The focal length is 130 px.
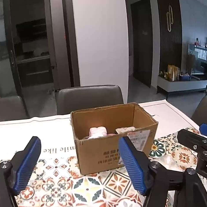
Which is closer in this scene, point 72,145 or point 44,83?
point 72,145

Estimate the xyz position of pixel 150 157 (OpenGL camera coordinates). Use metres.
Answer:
(0.171, -0.185, -0.426)

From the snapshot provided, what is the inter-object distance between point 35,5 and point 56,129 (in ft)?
11.043

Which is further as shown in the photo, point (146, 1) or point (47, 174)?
point (146, 1)

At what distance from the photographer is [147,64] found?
292.3cm

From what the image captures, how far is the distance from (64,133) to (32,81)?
3008mm

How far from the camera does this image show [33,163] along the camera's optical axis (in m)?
0.092

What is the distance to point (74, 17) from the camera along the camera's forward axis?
1130 millimetres

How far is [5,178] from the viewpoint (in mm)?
59

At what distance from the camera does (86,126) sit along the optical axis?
449 millimetres

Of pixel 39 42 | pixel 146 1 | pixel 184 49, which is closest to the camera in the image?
pixel 146 1

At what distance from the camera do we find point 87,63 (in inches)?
54.33

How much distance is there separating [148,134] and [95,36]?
3.991 feet

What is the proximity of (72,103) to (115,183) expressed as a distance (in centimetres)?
48.8

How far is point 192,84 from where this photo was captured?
93.54 inches

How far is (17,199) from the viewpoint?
250 millimetres

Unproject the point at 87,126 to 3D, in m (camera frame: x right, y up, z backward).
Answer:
(-0.052, -0.078, -0.451)
